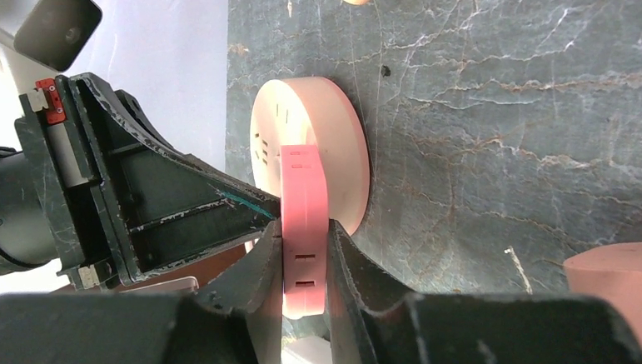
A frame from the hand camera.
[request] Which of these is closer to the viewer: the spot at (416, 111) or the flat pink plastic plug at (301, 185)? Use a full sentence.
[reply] Between the spot at (416, 111) and the flat pink plastic plug at (301, 185), the one closer to the camera is the flat pink plastic plug at (301, 185).
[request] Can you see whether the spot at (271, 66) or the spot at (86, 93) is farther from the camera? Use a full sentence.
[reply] Looking at the spot at (271, 66) and the spot at (86, 93), the one further back is the spot at (271, 66).
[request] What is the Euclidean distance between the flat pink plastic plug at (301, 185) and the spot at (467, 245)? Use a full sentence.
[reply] Going straight from the flat pink plastic plug at (301, 185) to the spot at (467, 245) covers 6.7 centimeters.
